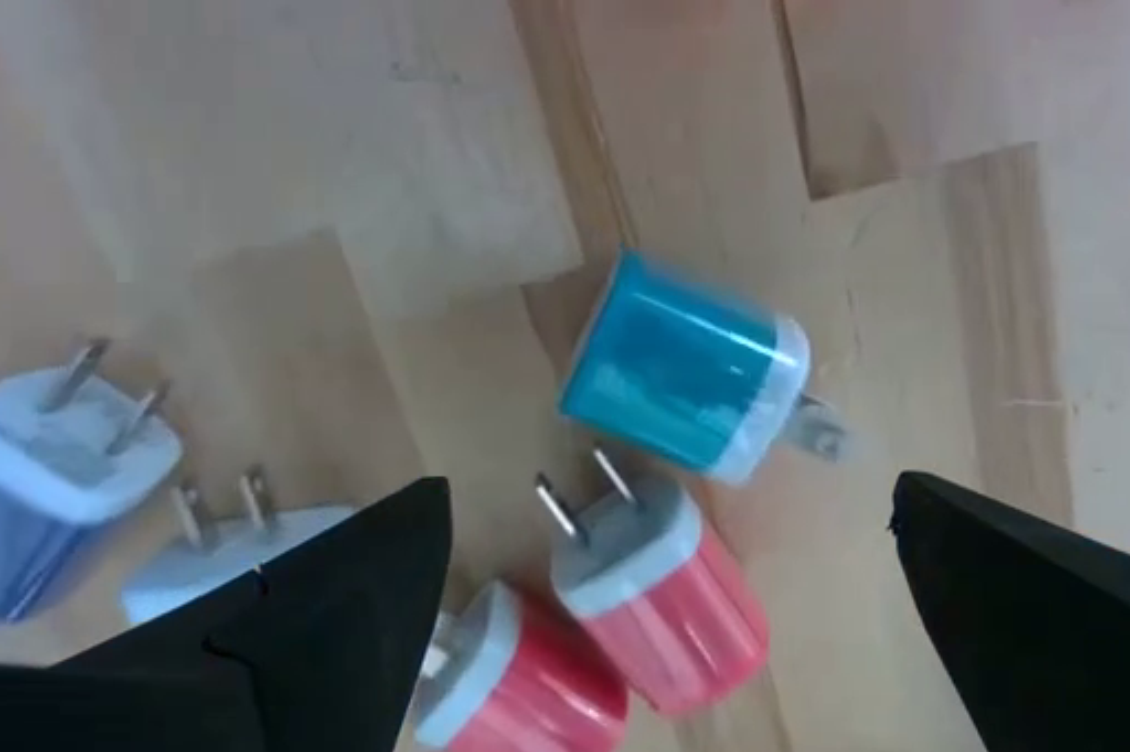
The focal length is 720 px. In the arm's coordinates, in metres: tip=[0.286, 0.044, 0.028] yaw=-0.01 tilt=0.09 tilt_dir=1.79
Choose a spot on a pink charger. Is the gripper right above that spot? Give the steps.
Pink charger: at (658, 583)
Going straight down, the gripper lands at: (685, 478)
Error right in the picture ≈ -0.005 m
Error up in the picture ≈ -0.020 m
Picture right, in the arm's axes = (cos(yaw), sin(yaw)) = (cos(-0.01), sin(-0.01)) = (1.000, -0.010)
Picture up, in the arm's axes = (-sin(yaw), cos(yaw)) = (0.010, 1.000)
Move = error right × picture right + error up × picture up = -0.005 × (1.000, -0.010) + (-0.020) × (0.010, 1.000) = (-0.005, -0.020) m
New position = tip + move = (0.286, 0.044) + (-0.005, -0.020) = (0.281, 0.024) m
Distance to move = √((-0.005)² + (-0.020)²) = 0.021 m
Lined up (within 0.02 m)? 0.021 ≥ 0.02, so no
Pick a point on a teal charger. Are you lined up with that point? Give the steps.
Teal charger: at (680, 398)
Going straight down, the gripper lands at: (685, 478)
Error right in the picture ≈ -0.002 m
Error up in the picture ≈ 0.015 m
Picture right, in the arm's axes = (cos(yaw), sin(yaw)) = (cos(-0.01), sin(-0.01)) = (1.000, -0.010)
Picture up, in the arm's axes = (-sin(yaw), cos(yaw)) = (0.010, 1.000)
Move = error right × picture right + error up × picture up = -0.002 × (1.000, -0.010) + 0.015 × (0.010, 1.000) = (-0.002, 0.015) m
New position = tip + move = (0.286, 0.044) + (-0.002, 0.015) = (0.284, 0.059) m
Distance to move = √((-0.002)² + 0.015²) = 0.015 m
Lined up (within 0.02 m)? 0.015 < 0.02, so yes
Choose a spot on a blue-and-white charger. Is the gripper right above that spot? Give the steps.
Blue-and-white charger: at (29, 486)
Going straight down, the gripper lands at: (685, 478)
Error right in the picture ≈ -0.113 m
Error up in the picture ≈ -0.001 m
Picture right, in the arm's axes = (cos(yaw), sin(yaw)) = (cos(-0.01), sin(-0.01)) = (1.000, -0.010)
Picture up, in the arm's axes = (-sin(yaw), cos(yaw)) = (0.010, 1.000)
Move = error right × picture right + error up × picture up = -0.113 × (1.000, -0.010) + (-0.001) × (0.010, 1.000) = (-0.113, 0.000) m
New position = tip + move = (0.286, 0.044) + (-0.113, 0.000) = (0.173, 0.044) m
Distance to move = √((-0.113)² + 0.000²) = 0.113 m
Lined up (within 0.02 m)? 0.113 ≥ 0.02, so no
